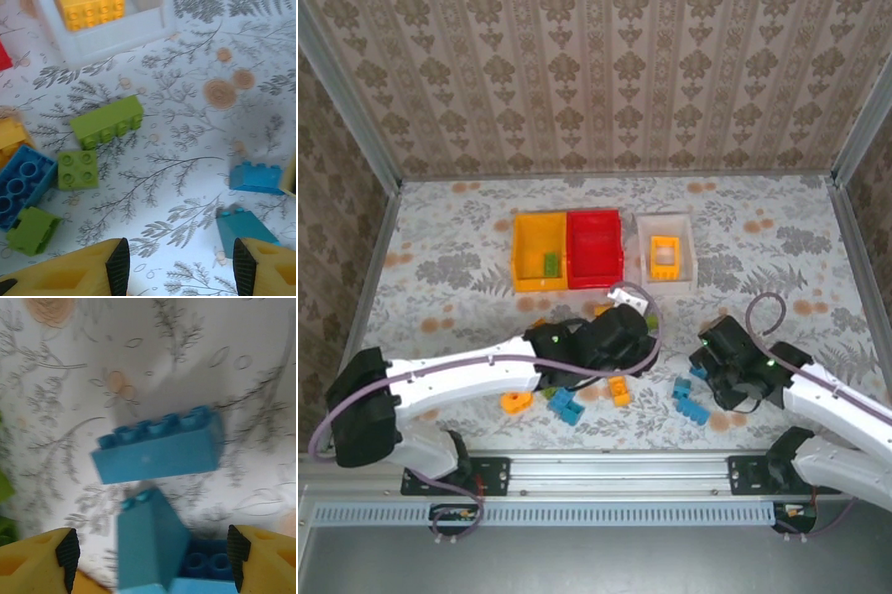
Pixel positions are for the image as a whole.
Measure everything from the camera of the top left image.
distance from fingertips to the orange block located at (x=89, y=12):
261 mm.
